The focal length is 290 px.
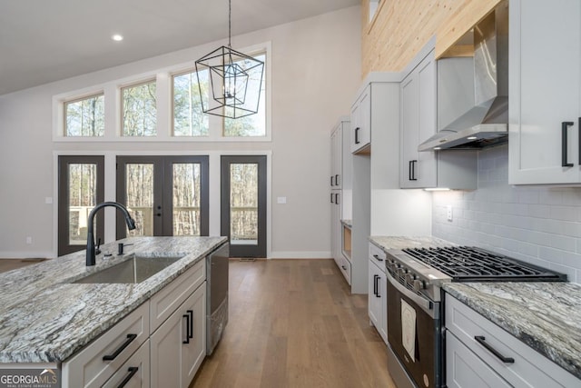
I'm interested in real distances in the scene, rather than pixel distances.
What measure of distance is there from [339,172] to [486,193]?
2473mm

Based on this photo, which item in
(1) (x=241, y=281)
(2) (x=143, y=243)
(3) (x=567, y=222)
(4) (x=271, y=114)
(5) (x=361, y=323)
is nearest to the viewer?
(3) (x=567, y=222)

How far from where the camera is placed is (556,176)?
107 cm

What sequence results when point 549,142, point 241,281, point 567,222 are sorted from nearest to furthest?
1. point 549,142
2. point 567,222
3. point 241,281

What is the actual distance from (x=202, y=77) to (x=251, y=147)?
1740mm

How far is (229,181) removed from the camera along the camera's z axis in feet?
18.5

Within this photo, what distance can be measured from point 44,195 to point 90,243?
18.0ft

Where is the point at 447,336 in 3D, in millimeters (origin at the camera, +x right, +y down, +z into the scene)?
(765, 696, 1413)

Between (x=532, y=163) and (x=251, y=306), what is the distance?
9.63ft

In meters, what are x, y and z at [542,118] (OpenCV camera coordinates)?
(0.99, -0.30, 1.13)

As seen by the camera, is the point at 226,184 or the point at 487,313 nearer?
the point at 487,313

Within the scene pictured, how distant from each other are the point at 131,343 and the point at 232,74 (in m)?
2.45

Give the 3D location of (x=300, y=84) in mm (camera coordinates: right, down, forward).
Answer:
(200, -2087, 5539)

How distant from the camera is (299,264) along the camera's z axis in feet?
16.9

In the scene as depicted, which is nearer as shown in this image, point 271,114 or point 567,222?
point 567,222

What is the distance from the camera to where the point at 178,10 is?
14.3 ft

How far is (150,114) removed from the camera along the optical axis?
577 cm

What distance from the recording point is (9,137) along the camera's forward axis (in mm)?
5621

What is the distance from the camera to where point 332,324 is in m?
2.89

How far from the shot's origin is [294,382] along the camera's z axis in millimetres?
2043

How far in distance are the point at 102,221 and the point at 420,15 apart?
619 centimetres

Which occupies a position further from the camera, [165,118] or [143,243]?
[165,118]

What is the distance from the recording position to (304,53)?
5531 millimetres
